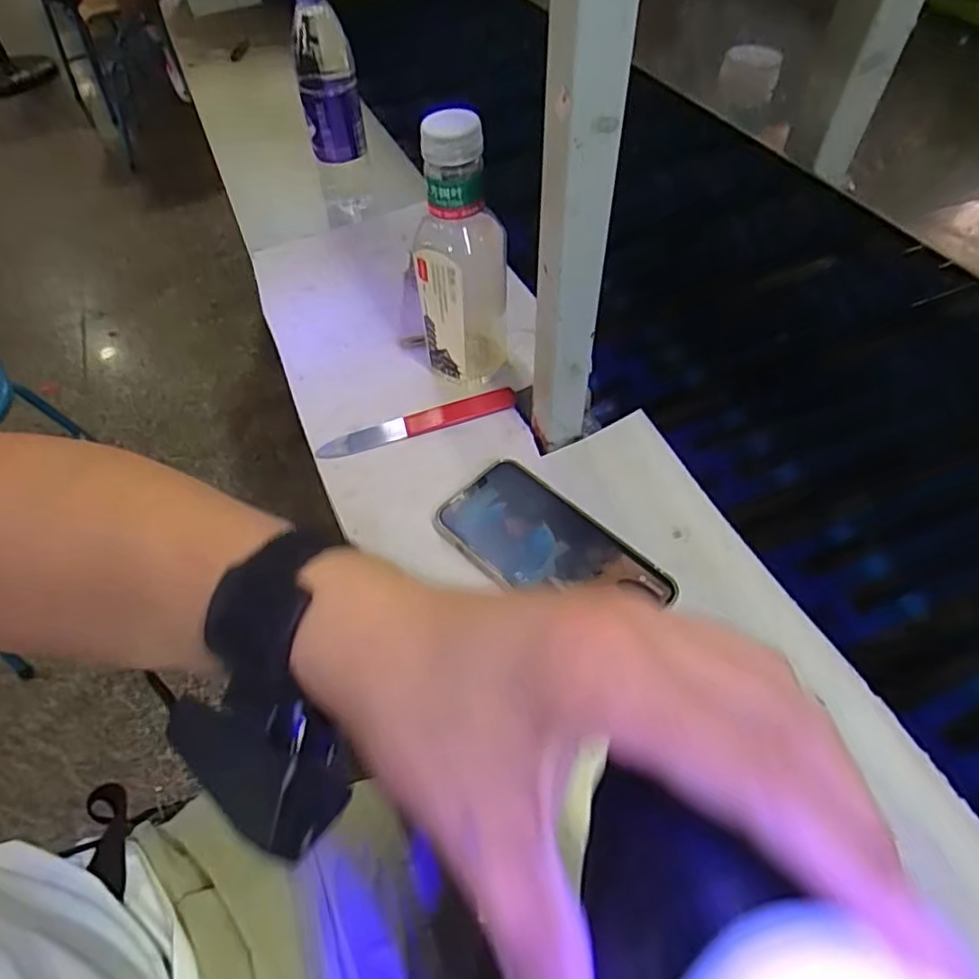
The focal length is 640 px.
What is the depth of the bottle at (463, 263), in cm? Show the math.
Edge pixels: (458, 107), (456, 381)
True size ~ 21.2 cm
Apparent size = sqrt((458 - 456)**2 + (381 - 107)**2) = 274 px
Depth = focal length * true size / apparent size = 640 * 21.2 / 274 = 49.5 cm
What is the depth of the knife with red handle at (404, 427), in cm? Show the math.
Edge pixels: (316, 453), (515, 396)
True size ~ 17.2 cm
Apparent size = sqrt((515 - 316)**2 + (453 - 396)**2) = 207 px
Depth = focal length * true size / apparent size = 640 * 17.2 / 207 = 53.2 cm
